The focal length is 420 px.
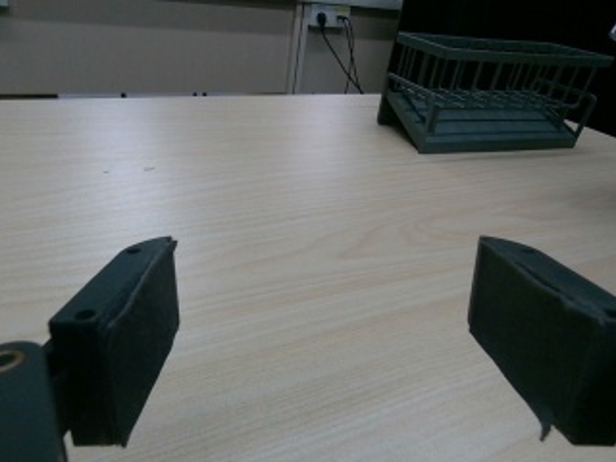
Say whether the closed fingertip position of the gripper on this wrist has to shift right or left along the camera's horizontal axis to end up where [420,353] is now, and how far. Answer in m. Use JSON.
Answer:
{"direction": "right", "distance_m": 0.050}

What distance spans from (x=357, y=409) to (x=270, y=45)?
1.69 metres

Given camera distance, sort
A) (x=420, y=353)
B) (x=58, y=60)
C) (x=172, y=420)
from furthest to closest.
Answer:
(x=58, y=60) > (x=420, y=353) > (x=172, y=420)

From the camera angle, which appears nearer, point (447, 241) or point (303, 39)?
point (447, 241)

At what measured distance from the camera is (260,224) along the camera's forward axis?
0.29m

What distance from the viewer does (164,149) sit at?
37.9 centimetres

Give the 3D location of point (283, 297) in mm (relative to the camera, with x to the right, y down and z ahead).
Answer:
(-14, 37, 231)

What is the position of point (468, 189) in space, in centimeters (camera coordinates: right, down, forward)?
(14.6, -3.8, 38.6)

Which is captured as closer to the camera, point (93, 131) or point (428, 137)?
point (93, 131)

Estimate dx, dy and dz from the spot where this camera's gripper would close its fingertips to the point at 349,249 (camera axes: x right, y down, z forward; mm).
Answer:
(22, 6, 168)

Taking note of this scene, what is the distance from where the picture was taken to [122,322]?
0.07m

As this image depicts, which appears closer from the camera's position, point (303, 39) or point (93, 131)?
point (93, 131)

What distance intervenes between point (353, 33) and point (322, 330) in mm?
1795

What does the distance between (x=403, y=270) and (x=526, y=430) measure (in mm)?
110

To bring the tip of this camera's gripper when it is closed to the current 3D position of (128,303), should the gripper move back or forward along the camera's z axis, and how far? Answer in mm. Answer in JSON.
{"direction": "back", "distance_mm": 43}

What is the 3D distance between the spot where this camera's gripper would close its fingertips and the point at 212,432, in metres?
0.09

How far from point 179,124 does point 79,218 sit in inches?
7.91

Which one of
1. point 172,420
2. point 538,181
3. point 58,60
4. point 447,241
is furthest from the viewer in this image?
point 58,60

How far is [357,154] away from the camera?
42.6 cm

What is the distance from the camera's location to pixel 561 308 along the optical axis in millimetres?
73

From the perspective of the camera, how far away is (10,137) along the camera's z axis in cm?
35.8

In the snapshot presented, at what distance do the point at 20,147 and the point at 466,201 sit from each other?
386 mm

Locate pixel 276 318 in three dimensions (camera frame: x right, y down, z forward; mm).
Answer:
(-17, 45, 216)

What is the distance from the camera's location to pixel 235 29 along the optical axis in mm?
1560

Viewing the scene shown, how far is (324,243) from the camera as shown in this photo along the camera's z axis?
0.922 feet

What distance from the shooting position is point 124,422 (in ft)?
0.23
